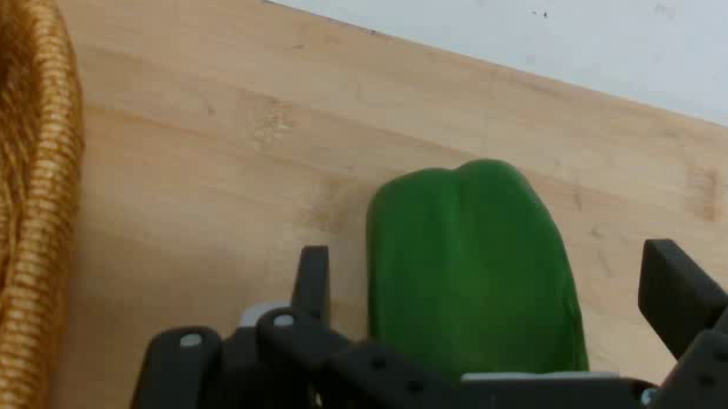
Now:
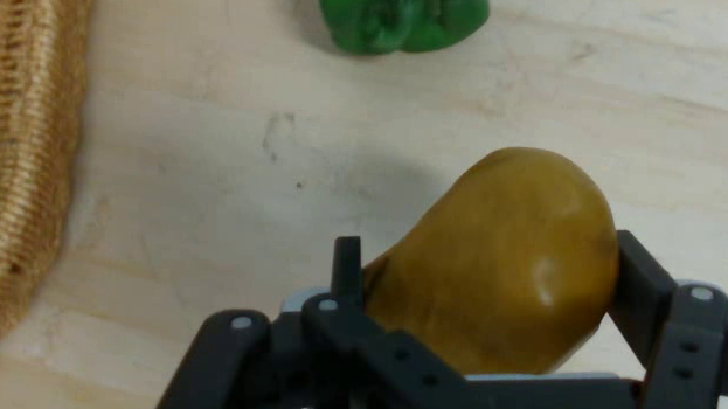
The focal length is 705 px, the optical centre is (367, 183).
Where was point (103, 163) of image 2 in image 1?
out of view
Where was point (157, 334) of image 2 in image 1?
out of view
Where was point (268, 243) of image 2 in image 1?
out of view
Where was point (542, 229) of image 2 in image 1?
out of view
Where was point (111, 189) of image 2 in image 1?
out of view
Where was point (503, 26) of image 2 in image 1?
hidden
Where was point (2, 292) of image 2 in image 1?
out of view
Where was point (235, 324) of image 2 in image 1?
on the gripper
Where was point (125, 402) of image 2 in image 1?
out of view
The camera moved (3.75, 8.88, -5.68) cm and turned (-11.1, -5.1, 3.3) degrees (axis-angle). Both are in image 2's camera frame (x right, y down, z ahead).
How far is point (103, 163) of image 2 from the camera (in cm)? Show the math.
Same point in image 1: out of view, so can't triangulate
Estimated depth ≈ 30.2 cm
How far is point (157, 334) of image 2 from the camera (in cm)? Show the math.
Same point in image 1: out of view, so can't triangulate
Estimated depth ≈ 28.5 cm
